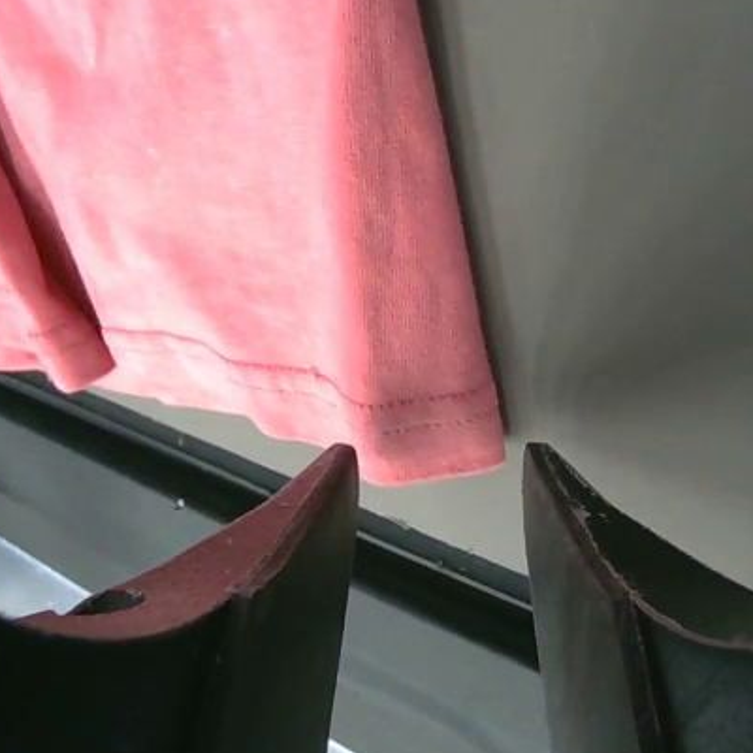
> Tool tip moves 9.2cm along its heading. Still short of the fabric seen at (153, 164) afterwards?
No.
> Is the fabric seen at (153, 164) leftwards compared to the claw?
Yes.
